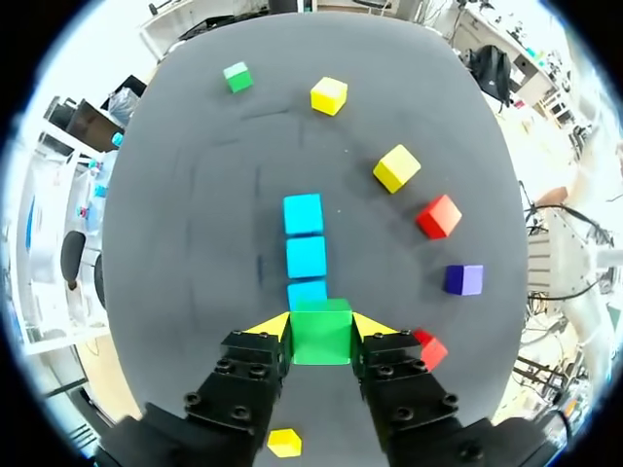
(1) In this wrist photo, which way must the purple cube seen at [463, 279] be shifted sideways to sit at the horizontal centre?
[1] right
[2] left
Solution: [2]
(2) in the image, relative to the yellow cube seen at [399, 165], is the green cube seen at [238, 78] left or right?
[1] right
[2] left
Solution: [2]
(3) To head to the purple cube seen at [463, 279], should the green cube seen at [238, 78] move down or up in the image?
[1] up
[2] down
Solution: [2]
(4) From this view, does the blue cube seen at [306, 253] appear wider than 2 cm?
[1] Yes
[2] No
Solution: [1]
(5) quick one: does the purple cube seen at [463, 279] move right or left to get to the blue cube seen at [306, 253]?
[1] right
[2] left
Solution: [2]
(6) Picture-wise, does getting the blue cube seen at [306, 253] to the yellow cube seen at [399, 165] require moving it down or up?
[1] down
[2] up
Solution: [2]
